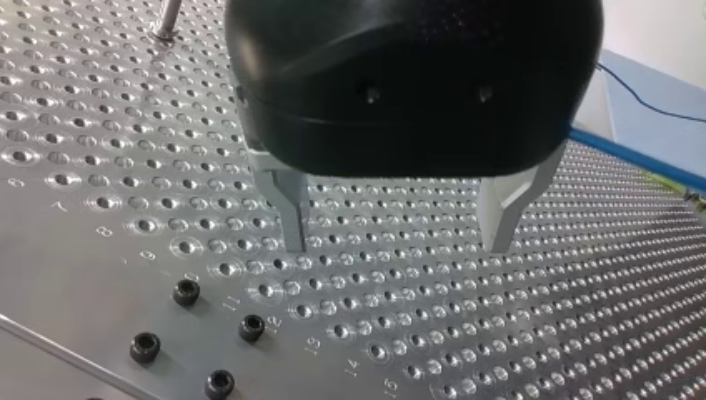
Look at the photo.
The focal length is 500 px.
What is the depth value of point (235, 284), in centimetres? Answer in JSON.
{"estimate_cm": 22.7}
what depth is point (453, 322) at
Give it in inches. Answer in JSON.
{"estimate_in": 11.1}
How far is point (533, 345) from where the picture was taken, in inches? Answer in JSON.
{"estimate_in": 11.9}
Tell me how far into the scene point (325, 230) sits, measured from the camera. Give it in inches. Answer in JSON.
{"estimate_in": 11.3}
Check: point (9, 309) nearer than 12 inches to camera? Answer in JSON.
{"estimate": true}
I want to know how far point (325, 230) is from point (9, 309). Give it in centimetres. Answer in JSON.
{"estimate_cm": 15.4}
